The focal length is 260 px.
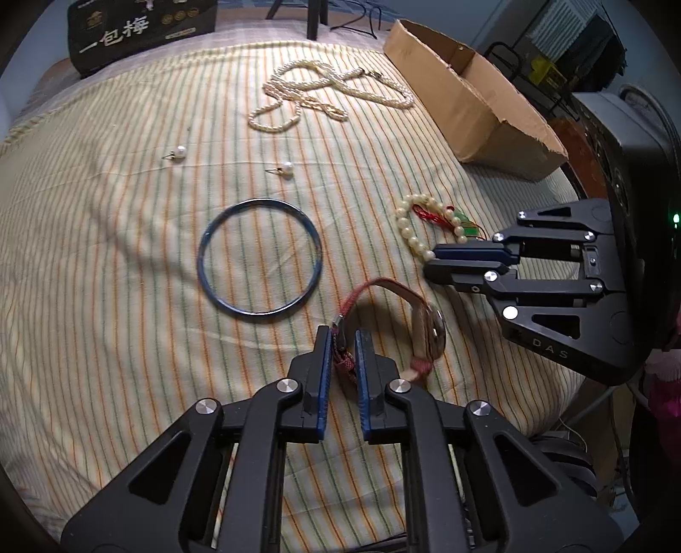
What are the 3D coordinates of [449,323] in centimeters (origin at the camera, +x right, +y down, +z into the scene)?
(6.9, 3.5, 15.5)

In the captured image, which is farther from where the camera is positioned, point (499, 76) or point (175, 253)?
point (499, 76)

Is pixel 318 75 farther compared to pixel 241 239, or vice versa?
pixel 318 75

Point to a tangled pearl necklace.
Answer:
[323,84]

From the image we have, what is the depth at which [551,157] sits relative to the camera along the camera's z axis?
19.6 cm

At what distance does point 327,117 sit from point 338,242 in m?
0.116

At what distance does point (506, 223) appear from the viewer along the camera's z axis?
8.19 inches

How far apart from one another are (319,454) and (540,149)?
0.304 metres

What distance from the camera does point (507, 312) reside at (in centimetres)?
10.7

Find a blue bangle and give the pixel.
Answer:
(259, 262)

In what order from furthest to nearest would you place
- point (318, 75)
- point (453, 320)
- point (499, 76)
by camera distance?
point (499, 76) → point (318, 75) → point (453, 320)

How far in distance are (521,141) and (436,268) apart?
0.508ft

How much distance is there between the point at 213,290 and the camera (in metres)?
0.126

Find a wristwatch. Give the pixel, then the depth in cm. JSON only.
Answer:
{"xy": [430, 332], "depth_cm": 13.3}

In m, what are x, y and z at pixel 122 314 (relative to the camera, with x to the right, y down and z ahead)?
(-0.120, 0.025, 0.105)

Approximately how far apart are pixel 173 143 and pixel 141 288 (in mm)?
108

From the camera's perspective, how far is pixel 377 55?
28.1cm

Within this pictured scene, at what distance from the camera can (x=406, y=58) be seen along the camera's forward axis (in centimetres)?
23.4

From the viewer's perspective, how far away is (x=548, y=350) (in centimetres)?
8.6

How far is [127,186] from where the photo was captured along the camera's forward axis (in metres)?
0.127
